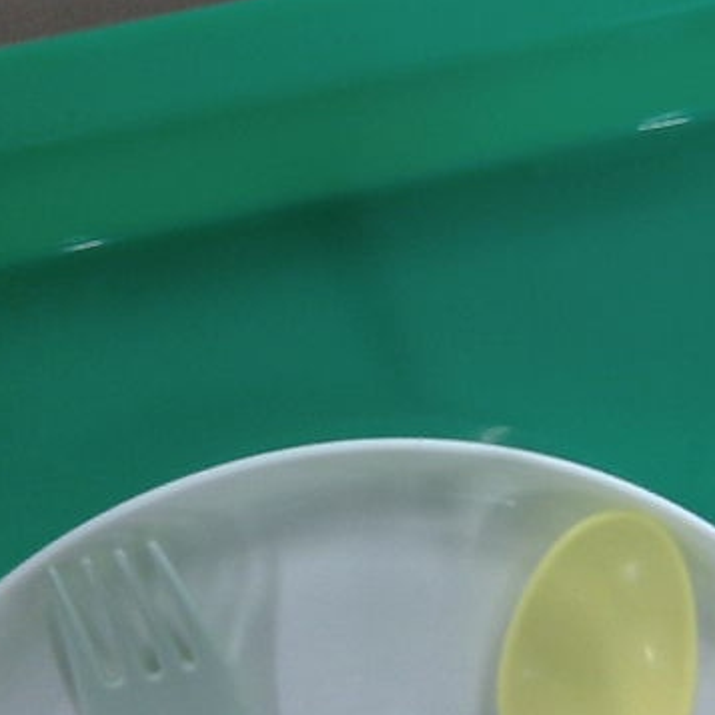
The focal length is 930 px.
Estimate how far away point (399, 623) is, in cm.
16.4
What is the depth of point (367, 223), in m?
0.166
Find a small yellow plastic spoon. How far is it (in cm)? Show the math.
Position in the image: (595, 699)
Endpoints: (499, 685), (693, 685)
Span in pixels = 693 − 499 = 194 px
Real span ≈ 3.4 cm
Depth = focal length × real span ÷ span in pixels = 930 × 3.4 ÷ 194 = 16.3 cm
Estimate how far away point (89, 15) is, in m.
0.162
